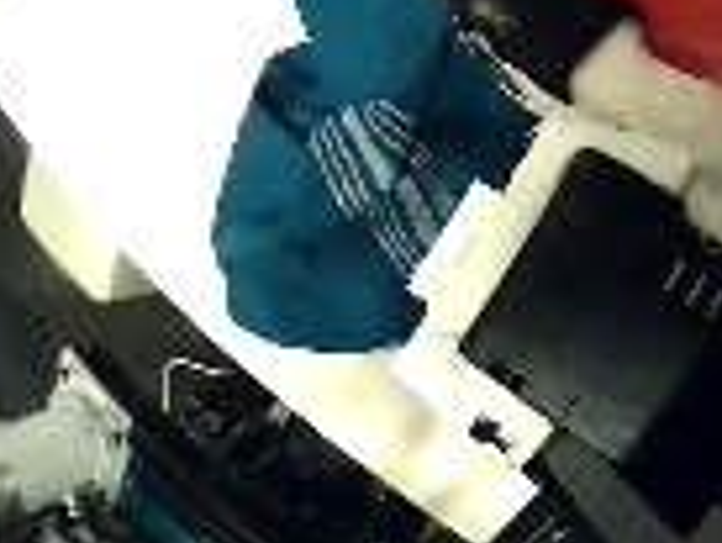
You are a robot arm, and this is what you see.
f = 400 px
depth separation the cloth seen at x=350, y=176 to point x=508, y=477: 8.1 centimetres.
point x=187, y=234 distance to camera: 41.2 centimetres.
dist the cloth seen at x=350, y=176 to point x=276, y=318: 16.5 centimetres.
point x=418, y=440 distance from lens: 34.6 centimetres.
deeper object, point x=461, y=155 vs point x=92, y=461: Point x=92, y=461.
